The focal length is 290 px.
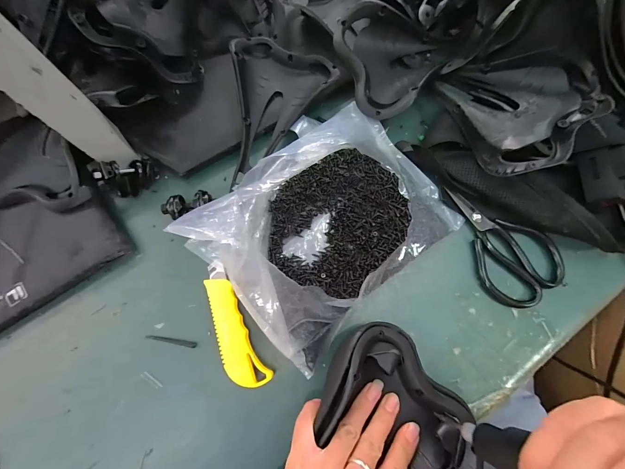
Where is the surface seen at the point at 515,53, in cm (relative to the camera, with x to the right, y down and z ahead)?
(27.8, -24.8, 39.7)

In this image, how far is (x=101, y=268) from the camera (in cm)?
35.8

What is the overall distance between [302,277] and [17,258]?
339 mm

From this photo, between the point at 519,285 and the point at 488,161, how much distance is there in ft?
0.515

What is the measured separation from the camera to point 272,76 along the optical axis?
0.422 metres

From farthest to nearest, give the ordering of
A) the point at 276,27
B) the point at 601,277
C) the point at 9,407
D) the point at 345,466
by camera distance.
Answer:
the point at 276,27 > the point at 601,277 > the point at 9,407 > the point at 345,466

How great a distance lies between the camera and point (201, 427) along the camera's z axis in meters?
0.324

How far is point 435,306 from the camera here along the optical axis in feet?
1.190

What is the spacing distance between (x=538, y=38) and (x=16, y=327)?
0.737 m

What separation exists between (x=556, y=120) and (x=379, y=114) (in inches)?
7.80

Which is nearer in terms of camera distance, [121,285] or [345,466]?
[345,466]

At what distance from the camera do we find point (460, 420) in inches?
11.32

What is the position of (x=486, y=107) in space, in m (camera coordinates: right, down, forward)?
(0.222, -0.163, 0.372)

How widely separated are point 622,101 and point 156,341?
686mm

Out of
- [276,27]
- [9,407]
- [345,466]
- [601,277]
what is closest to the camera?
[345,466]

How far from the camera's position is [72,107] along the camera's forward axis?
0.296 meters

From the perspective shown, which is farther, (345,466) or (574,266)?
(574,266)

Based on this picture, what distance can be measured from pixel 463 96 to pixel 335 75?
0.180m

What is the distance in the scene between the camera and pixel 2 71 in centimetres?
24.2

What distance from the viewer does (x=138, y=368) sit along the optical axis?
337 millimetres

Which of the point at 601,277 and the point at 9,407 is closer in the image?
the point at 9,407

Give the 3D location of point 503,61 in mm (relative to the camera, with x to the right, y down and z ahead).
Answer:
(268, -243, 406)

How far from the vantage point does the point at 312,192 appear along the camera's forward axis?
36.2cm
